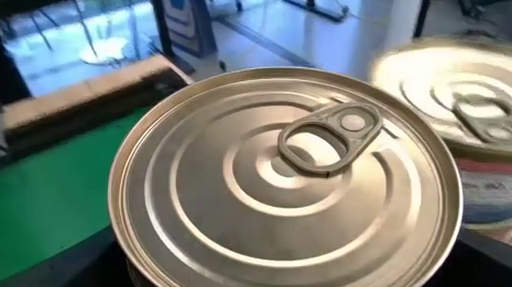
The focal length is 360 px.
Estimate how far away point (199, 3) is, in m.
2.52
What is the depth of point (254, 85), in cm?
10.8
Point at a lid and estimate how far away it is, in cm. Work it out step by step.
Location: (287, 236)
Opposite edges: (109, 197), (460, 197)
Apparent size = 460 - 109 = 351 px
Physical size ≈ 8.1 cm
Distance = focal length × physical size / apparent size = 360 × 8.1 / 351 = 8.3 cm
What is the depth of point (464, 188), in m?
0.14
